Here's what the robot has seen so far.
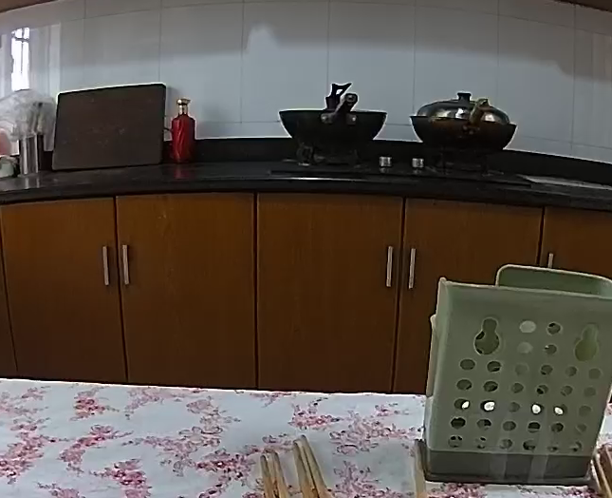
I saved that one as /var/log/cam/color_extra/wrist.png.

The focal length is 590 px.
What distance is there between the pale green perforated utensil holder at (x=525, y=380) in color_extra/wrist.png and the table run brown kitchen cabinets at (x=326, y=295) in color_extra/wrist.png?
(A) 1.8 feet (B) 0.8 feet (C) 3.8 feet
C
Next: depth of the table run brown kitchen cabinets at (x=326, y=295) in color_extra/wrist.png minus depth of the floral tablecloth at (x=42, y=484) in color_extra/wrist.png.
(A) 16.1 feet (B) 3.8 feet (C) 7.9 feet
B
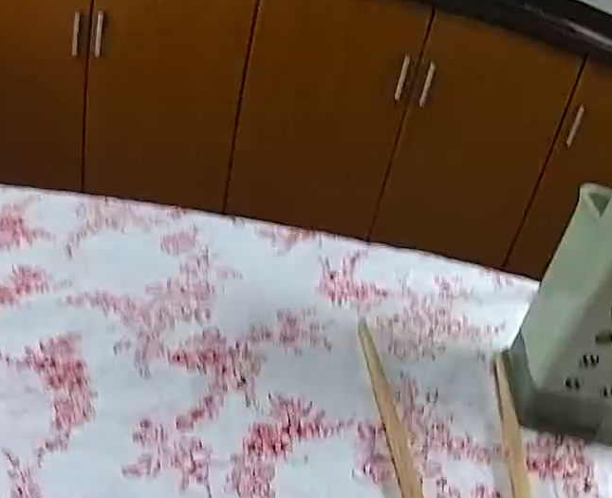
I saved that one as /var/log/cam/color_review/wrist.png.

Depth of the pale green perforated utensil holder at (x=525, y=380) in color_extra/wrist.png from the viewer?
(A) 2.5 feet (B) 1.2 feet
B
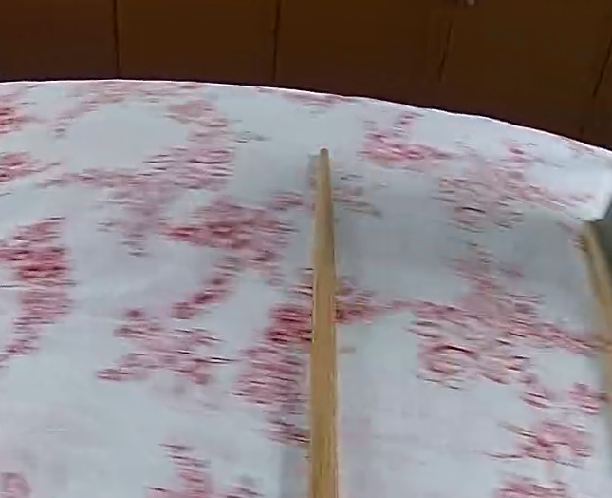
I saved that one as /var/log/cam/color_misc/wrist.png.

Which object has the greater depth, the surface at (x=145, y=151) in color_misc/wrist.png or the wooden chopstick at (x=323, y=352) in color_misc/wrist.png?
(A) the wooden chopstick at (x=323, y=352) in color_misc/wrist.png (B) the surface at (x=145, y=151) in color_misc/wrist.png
B
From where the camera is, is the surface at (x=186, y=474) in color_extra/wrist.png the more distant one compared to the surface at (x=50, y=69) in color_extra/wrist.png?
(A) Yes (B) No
B
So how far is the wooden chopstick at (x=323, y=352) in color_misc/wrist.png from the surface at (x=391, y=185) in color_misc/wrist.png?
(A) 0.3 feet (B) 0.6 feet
A
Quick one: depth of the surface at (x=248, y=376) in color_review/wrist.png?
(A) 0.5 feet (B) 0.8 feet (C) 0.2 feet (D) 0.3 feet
B
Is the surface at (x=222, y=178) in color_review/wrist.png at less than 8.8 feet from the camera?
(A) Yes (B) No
A
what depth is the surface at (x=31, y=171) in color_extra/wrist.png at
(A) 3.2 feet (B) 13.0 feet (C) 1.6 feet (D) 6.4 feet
D
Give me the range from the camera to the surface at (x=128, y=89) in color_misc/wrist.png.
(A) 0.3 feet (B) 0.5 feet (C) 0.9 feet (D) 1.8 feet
C
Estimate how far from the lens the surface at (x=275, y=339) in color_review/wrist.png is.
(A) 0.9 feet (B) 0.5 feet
A
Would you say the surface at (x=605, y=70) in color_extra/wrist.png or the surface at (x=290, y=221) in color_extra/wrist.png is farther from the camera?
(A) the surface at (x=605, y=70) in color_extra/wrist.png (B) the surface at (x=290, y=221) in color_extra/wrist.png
A
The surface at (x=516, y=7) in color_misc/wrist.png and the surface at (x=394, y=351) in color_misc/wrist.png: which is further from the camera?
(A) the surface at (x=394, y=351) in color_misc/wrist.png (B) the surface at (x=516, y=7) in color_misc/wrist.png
B
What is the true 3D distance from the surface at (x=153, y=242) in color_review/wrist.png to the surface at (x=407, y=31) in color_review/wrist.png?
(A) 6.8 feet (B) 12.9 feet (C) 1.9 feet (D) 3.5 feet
D
